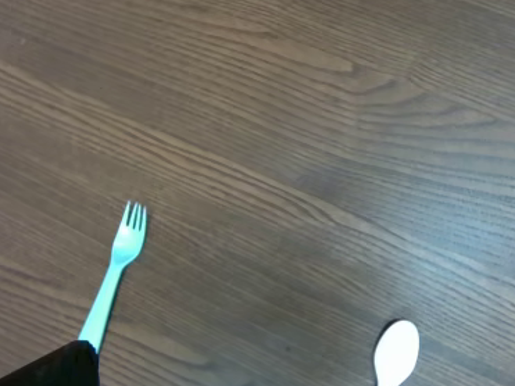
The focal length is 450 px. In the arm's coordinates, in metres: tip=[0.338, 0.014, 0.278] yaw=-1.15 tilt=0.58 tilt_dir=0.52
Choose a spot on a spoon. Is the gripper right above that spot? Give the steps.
Spoon: at (397, 349)
Where the gripper would land: (343, 286)
Error right in the picture ≈ 0.044 m
Error up in the picture ≈ -0.048 m
Picture right, in the arm's axes = (cos(yaw), sin(yaw)) = (cos(-1.15), sin(-1.15)) = (0.408, -0.913)
Picture up, in the arm's axes = (-sin(yaw), cos(yaw)) = (0.913, 0.408)
Move = error right × picture right + error up × picture up = 0.044 × (0.408, -0.913) + (-0.048) × (0.913, 0.408) = (-0.026, -0.060) m
Goal = tip + move = (0.338, 0.014) + (-0.026, -0.060) = (0.312, -0.046) m
Distance to move = √((-0.026)² + (-0.060)²) = 0.065 m
Lined up (within 0.02 m)? 0.065 ≥ 0.02, so no
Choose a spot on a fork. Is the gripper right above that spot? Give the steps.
Fork: at (132, 227)
Where the gripper would land: (343, 286)
Error right in the picture ≈ -0.182 m
Error up in the picture ≈ 0.049 m
Picture right, in the arm's axes = (cos(yaw), sin(yaw)) = (cos(-1.15), sin(-1.15)) = (0.408, -0.913)
Picture up, in the arm's axes = (-sin(yaw), cos(yaw)) = (0.913, 0.408)
Move = error right × picture right + error up × picture up = -0.182 × (0.408, -0.913) + 0.049 × (0.913, 0.408) = (-0.030, 0.186) m
Goal = tip + move = (0.338, 0.014) + (-0.030, 0.186) = (0.308, 0.200) m
Distance to move = √((-0.030)² + 0.186²) = 0.188 m
Lined up (within 0.02 m)? 0.188 ≥ 0.02, so no
